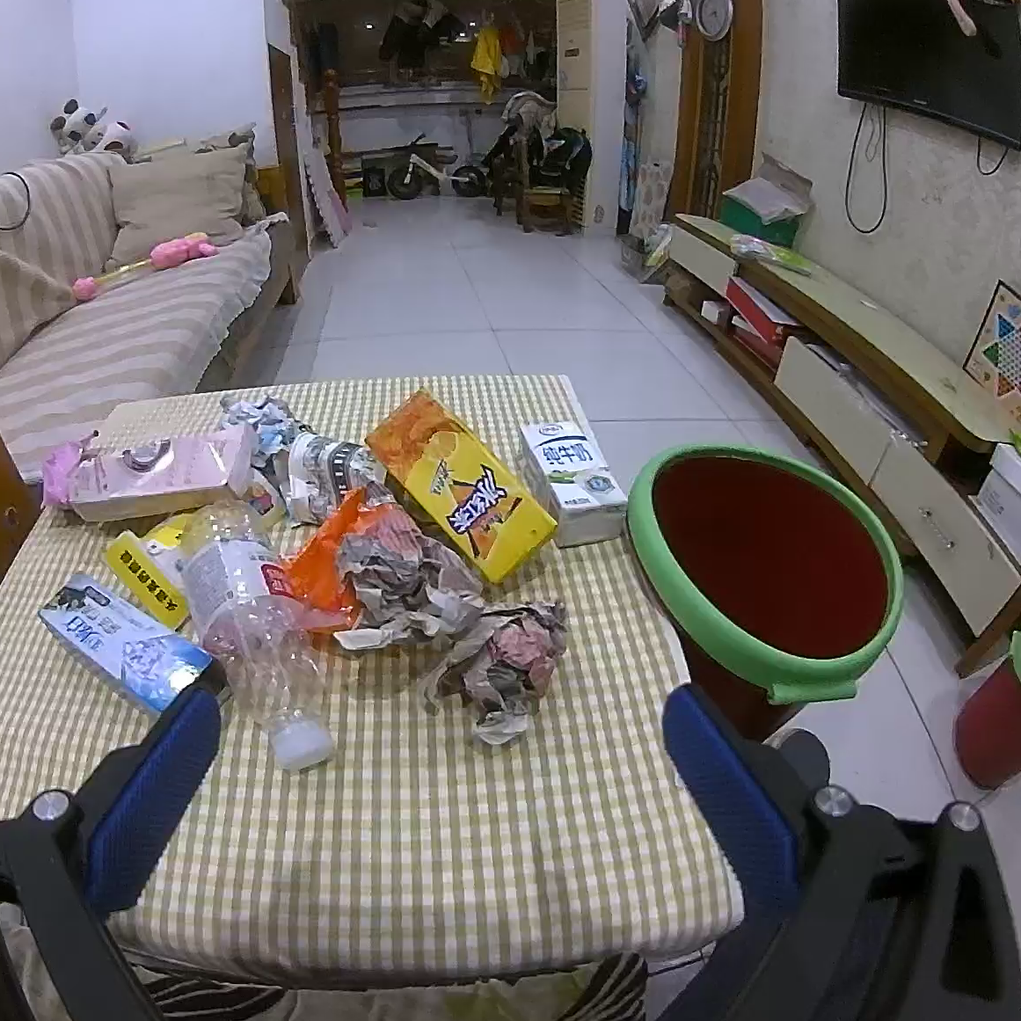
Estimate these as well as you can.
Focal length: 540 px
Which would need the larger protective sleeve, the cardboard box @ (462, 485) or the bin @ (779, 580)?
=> The bin.
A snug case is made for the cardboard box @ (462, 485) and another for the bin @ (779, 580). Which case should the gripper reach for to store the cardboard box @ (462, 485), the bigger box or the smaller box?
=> The smaller box.
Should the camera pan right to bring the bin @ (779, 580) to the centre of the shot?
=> Yes.
